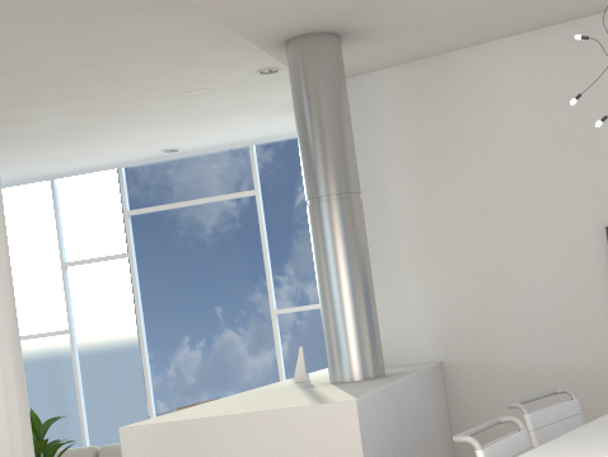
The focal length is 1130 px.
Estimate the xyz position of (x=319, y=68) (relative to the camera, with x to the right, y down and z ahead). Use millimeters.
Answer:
(62, -618, 4401)

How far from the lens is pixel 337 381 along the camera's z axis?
4.33 m

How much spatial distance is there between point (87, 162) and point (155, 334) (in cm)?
133

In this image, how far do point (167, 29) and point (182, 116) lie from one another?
1.86 metres

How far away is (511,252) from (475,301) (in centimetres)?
27

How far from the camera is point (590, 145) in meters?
4.70

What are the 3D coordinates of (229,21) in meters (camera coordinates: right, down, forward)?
(-0.27, -0.74, 4.10)

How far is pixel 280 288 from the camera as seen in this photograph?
7.95 metres

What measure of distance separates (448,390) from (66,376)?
4109 millimetres

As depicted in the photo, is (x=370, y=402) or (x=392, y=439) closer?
(x=370, y=402)

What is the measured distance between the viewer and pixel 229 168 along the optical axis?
8.09 metres

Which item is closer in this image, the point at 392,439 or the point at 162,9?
the point at 392,439

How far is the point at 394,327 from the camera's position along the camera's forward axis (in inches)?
203

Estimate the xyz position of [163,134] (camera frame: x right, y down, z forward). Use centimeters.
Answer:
(-89, -59, 718)

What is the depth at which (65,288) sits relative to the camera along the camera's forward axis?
27.4 feet

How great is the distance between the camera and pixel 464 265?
4.99 meters

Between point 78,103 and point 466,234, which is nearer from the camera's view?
point 466,234

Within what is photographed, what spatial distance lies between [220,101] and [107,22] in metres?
1.81

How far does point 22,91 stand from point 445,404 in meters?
2.56

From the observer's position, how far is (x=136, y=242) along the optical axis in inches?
325

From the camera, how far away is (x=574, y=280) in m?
4.73

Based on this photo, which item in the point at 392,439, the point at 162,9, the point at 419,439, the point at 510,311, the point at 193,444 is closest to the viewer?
the point at 193,444

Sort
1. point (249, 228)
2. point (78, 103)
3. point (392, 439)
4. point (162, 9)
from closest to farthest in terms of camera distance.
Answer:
1. point (392, 439)
2. point (162, 9)
3. point (78, 103)
4. point (249, 228)
